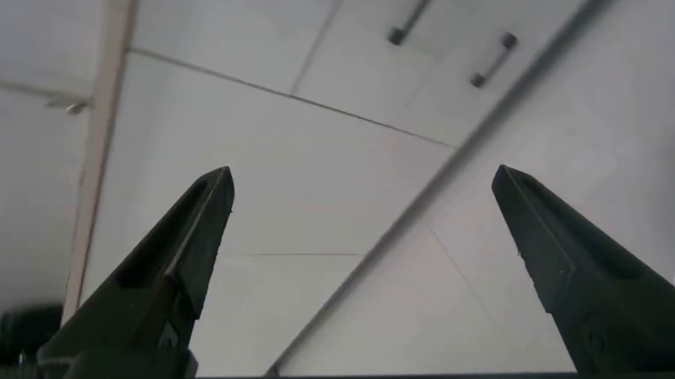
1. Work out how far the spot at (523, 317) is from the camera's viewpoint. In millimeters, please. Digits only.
767
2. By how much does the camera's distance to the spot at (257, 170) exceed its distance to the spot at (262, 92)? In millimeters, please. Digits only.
100
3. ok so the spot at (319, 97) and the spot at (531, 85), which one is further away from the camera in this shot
spot at (531, 85)
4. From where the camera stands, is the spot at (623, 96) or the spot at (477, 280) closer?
spot at (623, 96)
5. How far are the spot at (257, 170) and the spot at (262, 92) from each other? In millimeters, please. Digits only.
153
